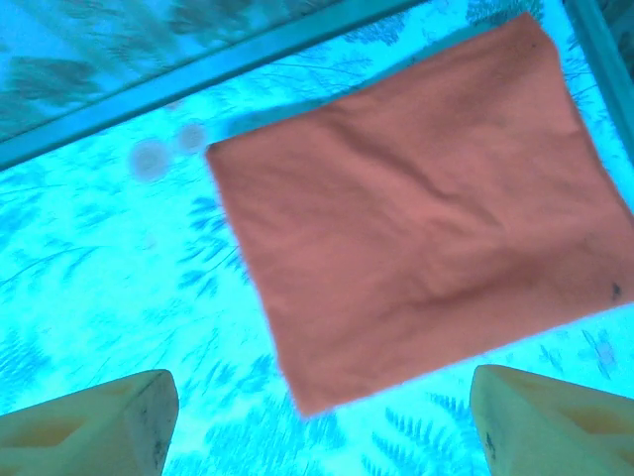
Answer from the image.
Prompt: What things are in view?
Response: A reddish-orange cloth on a blue leaf-patterned surface, with two gripper fingers at the bottom edge.

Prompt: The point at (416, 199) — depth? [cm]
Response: 26.6

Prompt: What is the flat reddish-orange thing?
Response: a piece of cloth

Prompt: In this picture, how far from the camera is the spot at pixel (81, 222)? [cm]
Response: 32.2

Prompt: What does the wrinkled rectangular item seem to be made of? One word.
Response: Fabric

